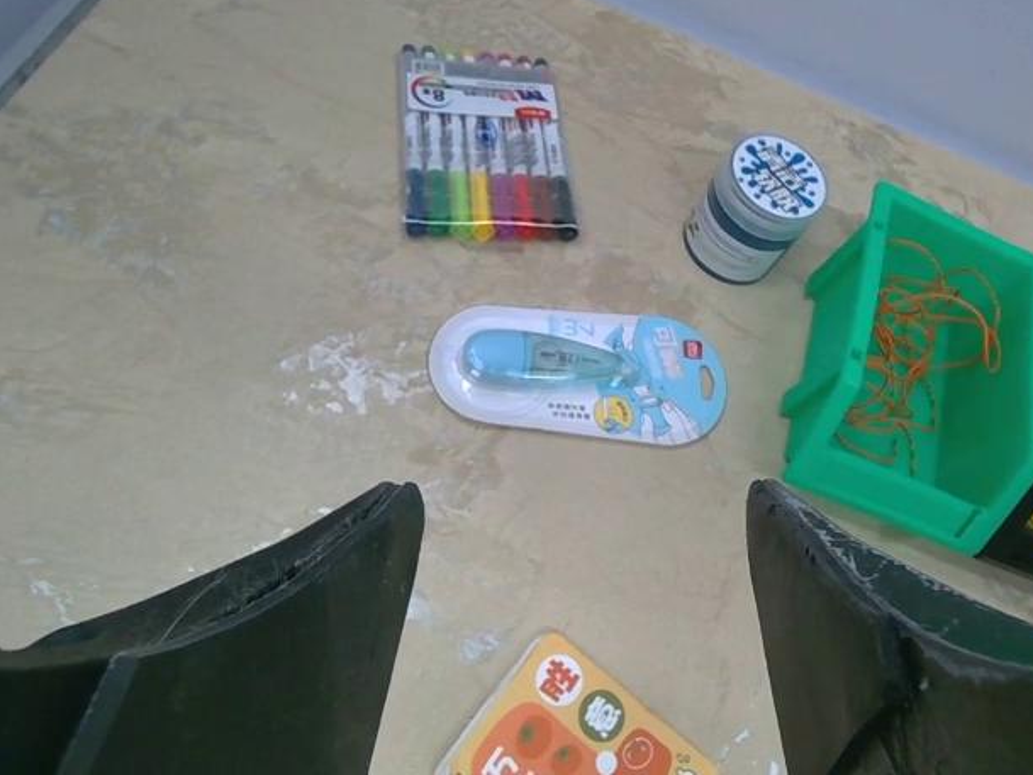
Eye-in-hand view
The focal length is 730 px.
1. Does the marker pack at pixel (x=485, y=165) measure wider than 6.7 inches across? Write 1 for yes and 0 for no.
0
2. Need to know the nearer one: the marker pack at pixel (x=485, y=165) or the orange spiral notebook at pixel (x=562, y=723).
I'd say the orange spiral notebook.
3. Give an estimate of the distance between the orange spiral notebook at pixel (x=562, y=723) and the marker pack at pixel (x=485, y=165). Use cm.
30.8 centimetres or so.
